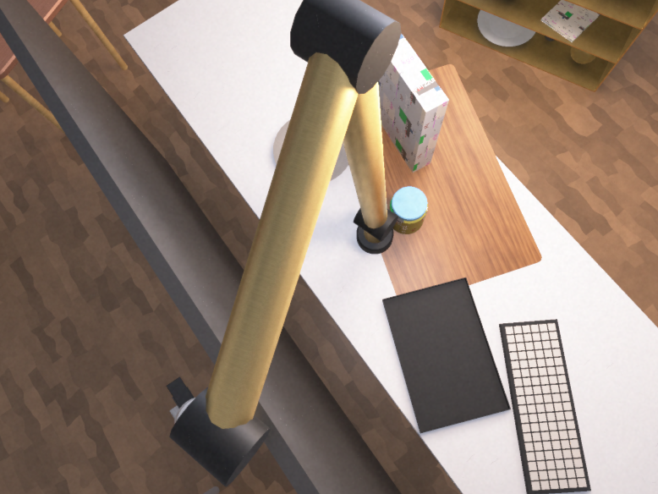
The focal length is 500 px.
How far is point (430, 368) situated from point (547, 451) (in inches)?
11.52

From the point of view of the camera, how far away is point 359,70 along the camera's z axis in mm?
419

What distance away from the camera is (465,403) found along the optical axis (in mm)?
1111

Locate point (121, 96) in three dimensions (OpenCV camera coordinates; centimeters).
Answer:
(-89.8, -65.3, 217.2)

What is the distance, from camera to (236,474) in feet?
1.641

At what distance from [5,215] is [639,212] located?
249.7 cm

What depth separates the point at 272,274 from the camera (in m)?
0.457

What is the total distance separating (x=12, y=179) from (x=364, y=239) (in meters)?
1.692

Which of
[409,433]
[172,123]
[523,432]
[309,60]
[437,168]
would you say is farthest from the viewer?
[172,123]

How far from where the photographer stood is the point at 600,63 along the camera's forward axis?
2051 mm

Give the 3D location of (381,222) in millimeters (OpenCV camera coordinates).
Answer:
(110, -50, 1043)

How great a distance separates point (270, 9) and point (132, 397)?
4.582ft

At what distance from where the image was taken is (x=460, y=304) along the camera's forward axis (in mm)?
1170

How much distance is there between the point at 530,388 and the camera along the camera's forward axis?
1.097 m

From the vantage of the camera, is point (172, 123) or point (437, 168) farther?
point (172, 123)

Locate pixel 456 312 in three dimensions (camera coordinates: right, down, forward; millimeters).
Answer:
(297, 153, 1166)

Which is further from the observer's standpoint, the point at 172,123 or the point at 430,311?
the point at 172,123

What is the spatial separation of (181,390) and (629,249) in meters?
1.759

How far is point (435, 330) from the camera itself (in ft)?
3.799

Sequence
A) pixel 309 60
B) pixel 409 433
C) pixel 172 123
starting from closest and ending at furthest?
pixel 309 60 < pixel 409 433 < pixel 172 123

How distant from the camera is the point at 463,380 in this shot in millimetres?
1124

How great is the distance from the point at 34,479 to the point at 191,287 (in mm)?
1577

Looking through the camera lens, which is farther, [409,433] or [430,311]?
[409,433]
